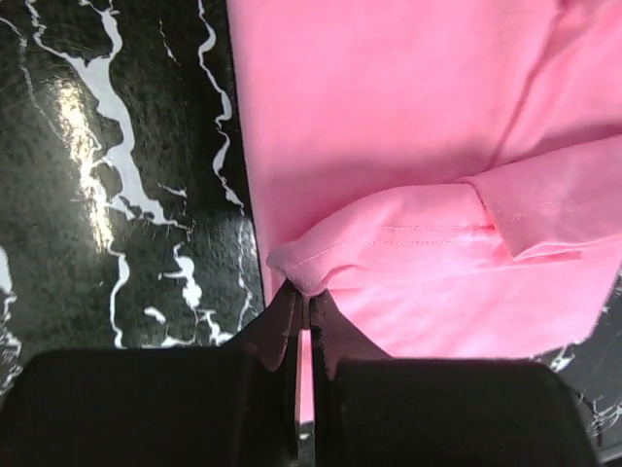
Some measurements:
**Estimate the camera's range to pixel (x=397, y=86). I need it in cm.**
approx. 14.4 centimeters

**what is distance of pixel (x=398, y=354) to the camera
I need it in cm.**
approx. 7.5 centimeters

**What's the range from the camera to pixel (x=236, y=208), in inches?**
approx. 6.3 inches

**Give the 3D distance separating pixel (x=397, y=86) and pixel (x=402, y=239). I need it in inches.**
approx. 2.4 inches

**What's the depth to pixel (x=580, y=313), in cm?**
approx. 23.3 centimeters

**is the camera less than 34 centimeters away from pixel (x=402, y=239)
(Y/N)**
Y

